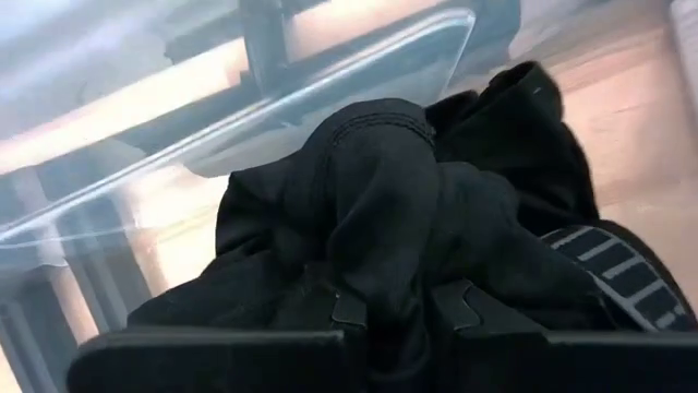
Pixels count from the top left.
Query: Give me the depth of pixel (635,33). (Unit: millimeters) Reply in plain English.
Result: It's 156 mm away.
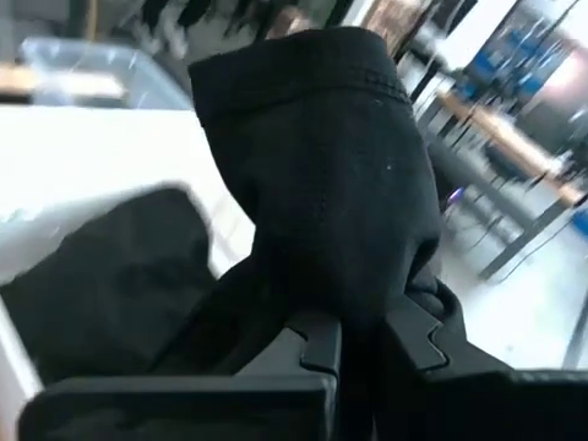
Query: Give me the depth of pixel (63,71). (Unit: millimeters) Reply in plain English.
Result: It's 656 mm away.
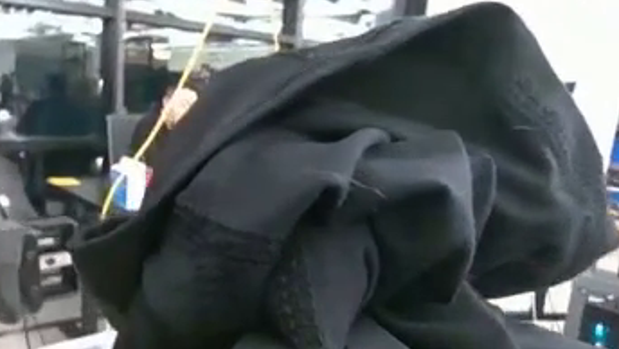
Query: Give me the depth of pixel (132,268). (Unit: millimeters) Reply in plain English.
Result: It's 113 mm away.
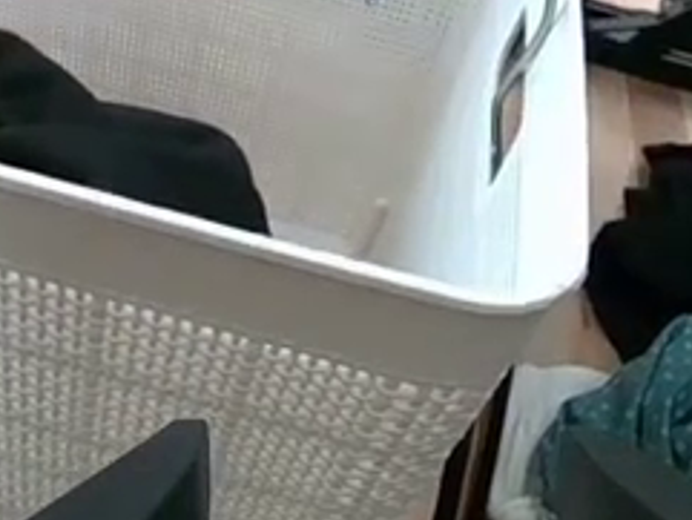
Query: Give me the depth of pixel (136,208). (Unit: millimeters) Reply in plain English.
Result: It's 183 mm away.
